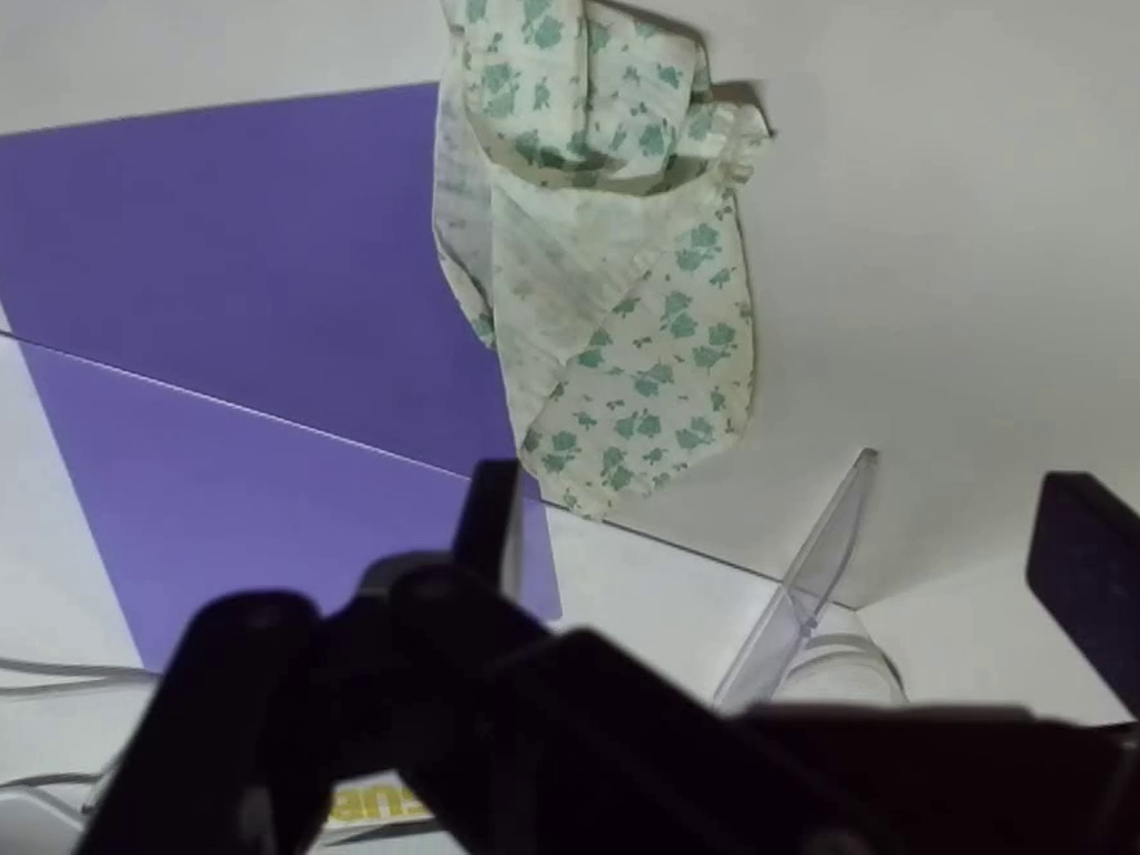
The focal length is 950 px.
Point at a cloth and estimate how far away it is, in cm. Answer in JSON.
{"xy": [595, 156], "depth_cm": 46.9}
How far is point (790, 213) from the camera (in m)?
0.506
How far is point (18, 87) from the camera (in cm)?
46.0
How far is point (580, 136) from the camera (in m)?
0.464
